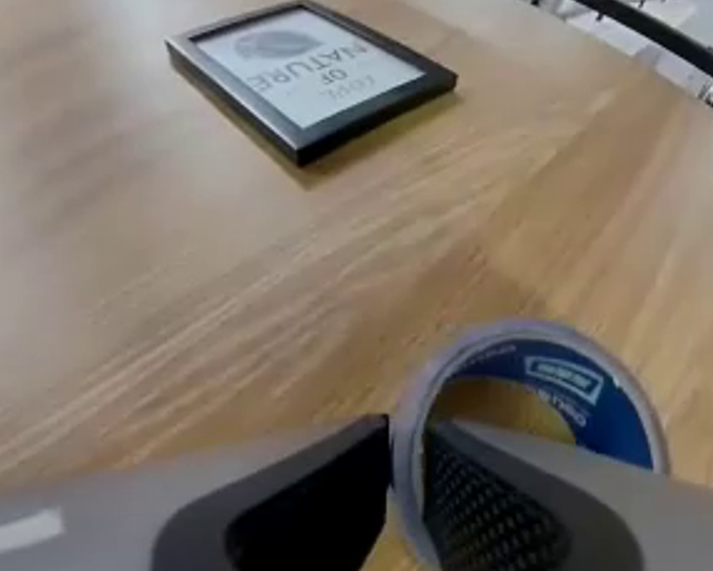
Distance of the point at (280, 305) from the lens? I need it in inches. 6.9 inches
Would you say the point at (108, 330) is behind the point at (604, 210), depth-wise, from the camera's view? no
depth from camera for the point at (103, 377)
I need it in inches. 6.1 inches
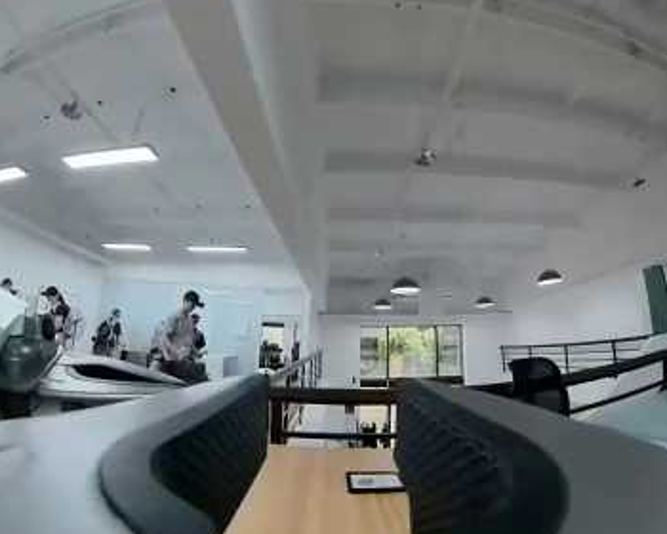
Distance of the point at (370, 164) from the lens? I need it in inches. 153.9 inches
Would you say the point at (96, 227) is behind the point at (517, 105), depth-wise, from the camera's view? yes
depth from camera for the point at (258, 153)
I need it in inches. 54.9 inches
